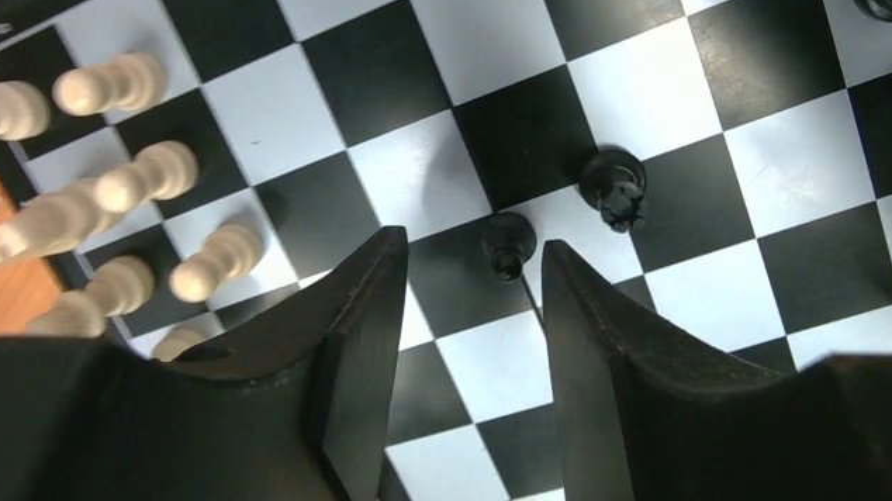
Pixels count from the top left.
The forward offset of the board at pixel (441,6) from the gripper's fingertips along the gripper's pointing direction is 0.05 m.
